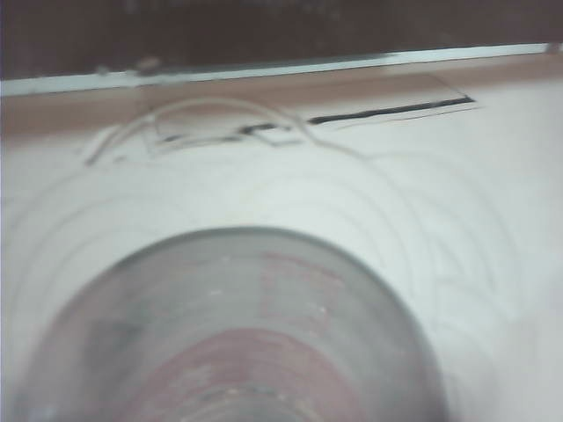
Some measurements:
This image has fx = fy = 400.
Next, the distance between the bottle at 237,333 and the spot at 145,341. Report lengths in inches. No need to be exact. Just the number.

2

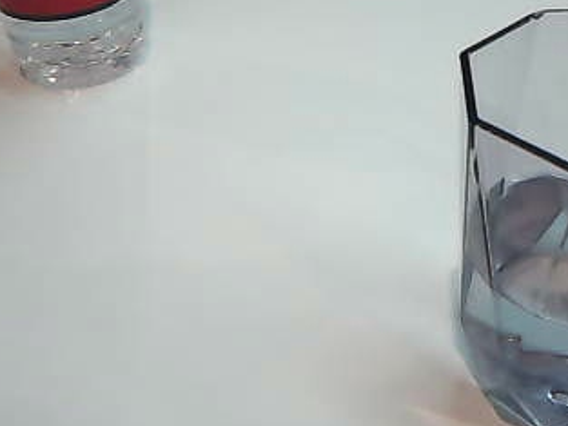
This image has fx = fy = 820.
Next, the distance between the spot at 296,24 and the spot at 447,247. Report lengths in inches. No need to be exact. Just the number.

8

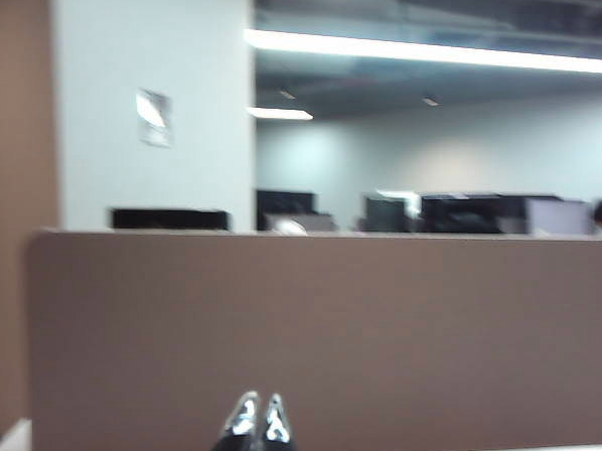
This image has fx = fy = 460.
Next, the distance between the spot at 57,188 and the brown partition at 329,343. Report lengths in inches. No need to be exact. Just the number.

63

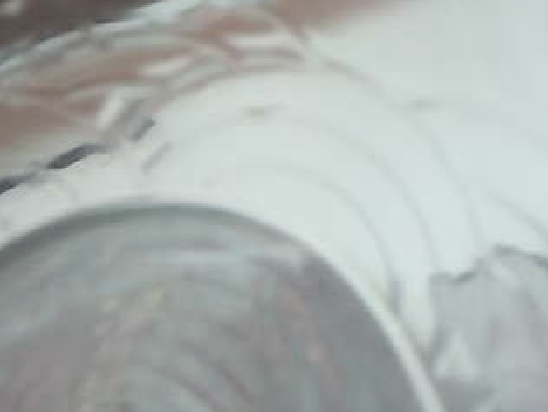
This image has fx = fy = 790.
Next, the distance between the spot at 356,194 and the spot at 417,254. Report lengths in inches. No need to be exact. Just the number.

2

